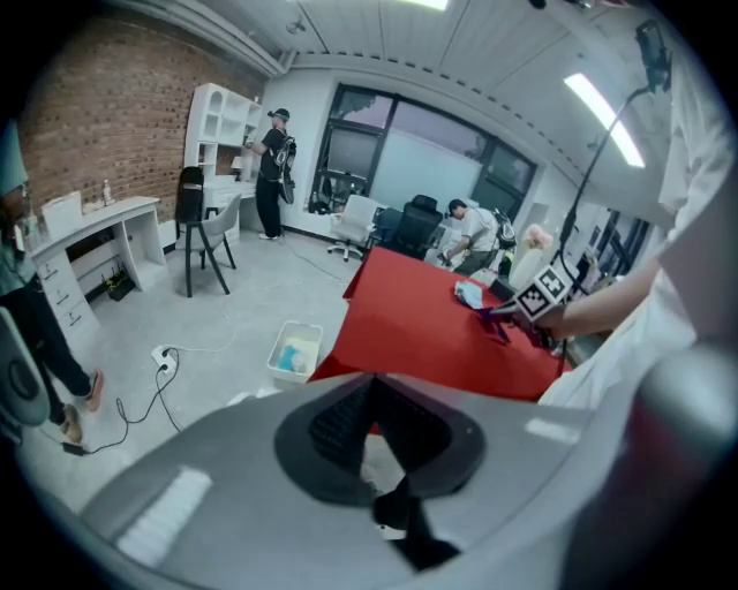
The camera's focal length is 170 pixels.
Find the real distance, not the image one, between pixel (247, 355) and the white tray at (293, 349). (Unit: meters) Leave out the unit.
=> 0.30
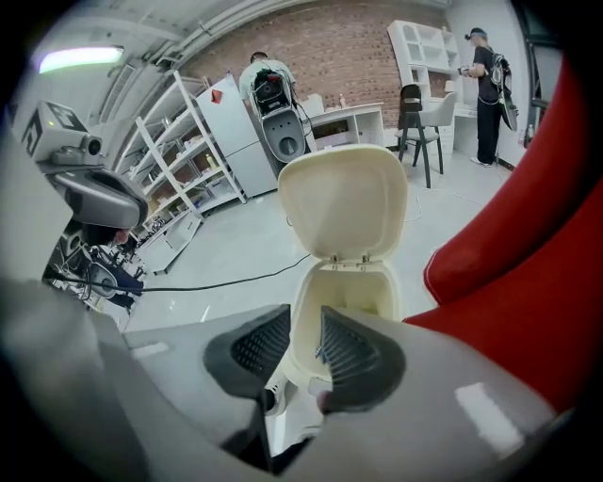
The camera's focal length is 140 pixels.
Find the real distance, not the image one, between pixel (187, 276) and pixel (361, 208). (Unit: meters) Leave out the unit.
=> 1.66
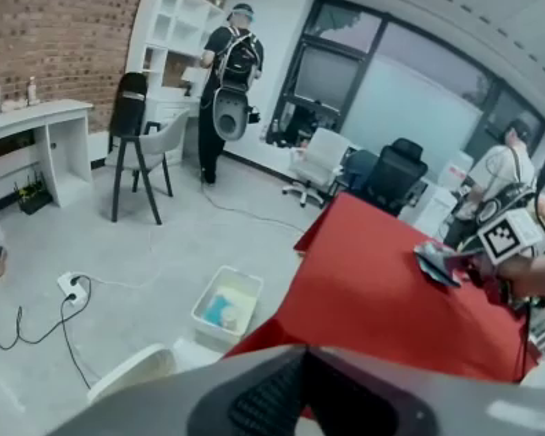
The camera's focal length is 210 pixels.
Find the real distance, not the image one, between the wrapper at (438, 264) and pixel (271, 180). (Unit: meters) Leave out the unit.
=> 2.55
